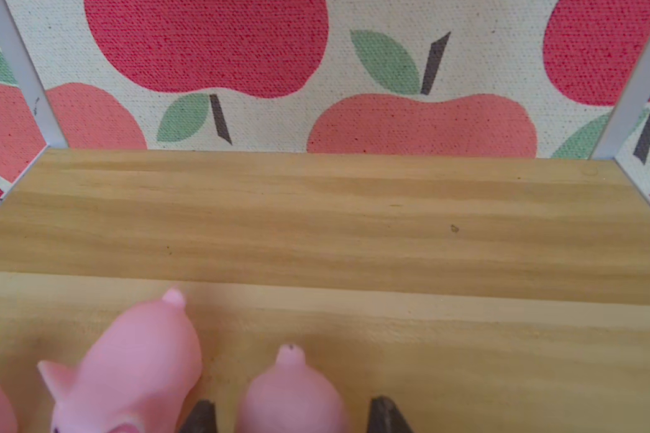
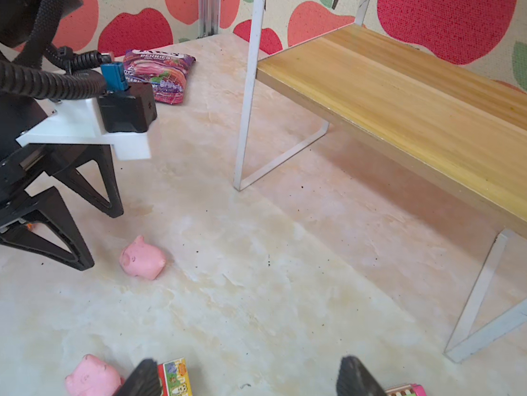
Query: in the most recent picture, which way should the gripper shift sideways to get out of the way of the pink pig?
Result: right
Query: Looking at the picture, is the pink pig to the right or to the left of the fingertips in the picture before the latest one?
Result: left
